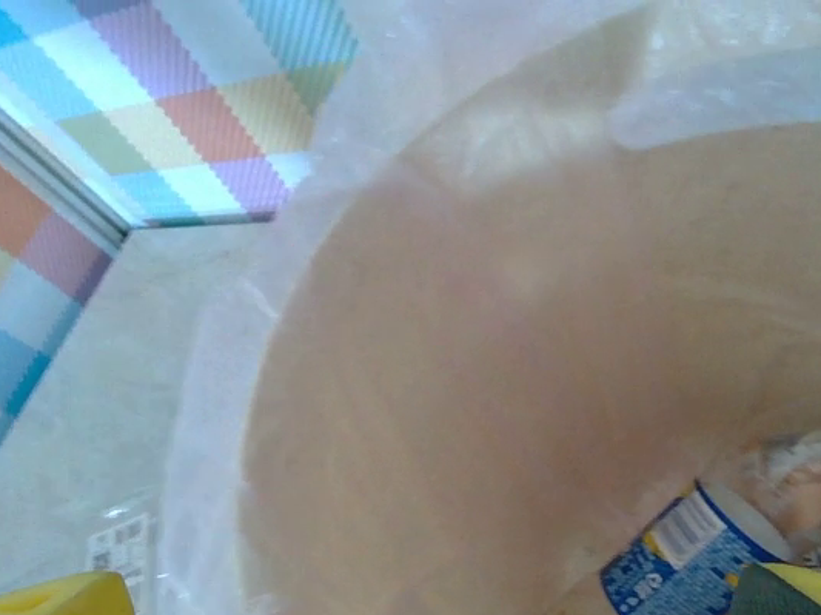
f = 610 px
Horizontal move in the image needed to bring the bin at (445, 387) to the blue-labelled bottle at (692, 563): right.
The way the blue-labelled bottle at (692, 563) must go, vertically in the frame, to land at the bin at (445, 387) is up.
